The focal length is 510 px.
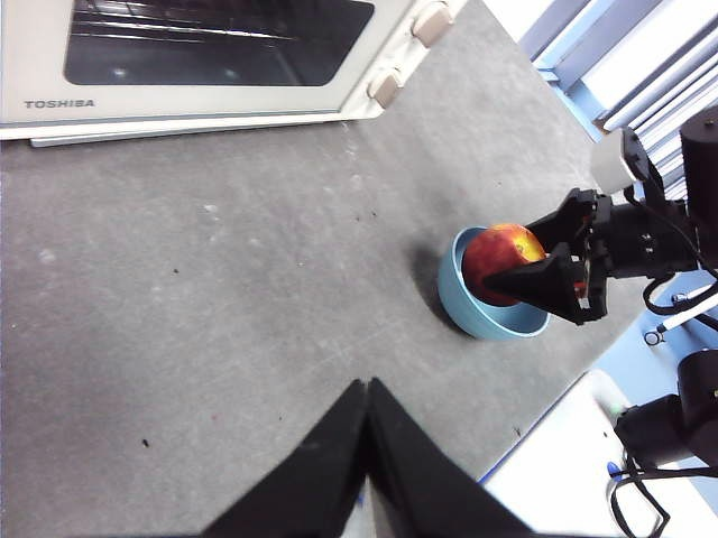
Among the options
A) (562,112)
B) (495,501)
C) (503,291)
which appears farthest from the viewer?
(562,112)

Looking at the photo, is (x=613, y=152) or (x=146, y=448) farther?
(x=613, y=152)

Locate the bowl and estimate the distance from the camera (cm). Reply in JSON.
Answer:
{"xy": [476, 315], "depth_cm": 44.8}

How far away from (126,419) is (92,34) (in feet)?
0.75

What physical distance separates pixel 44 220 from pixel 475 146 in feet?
1.78

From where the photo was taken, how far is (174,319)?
353 millimetres

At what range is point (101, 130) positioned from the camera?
0.36m

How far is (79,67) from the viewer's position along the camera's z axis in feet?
1.02

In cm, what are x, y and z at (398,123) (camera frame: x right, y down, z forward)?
(3.9, -18.3, 63.8)

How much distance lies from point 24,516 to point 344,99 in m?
0.41

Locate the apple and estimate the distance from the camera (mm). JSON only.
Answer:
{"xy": [502, 251], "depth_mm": 461}

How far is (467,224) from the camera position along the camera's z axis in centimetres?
60.6

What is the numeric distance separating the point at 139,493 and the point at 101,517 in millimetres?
22

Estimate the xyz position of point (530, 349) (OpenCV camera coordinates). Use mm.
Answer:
(174, 86, 548)

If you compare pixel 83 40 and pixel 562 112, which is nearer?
pixel 83 40

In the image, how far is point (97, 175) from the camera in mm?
377

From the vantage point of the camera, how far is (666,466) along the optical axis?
52.7cm

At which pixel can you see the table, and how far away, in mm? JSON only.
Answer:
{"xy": [224, 293], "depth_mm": 384}

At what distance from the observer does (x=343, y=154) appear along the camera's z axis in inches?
21.57

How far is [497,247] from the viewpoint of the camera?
464 millimetres
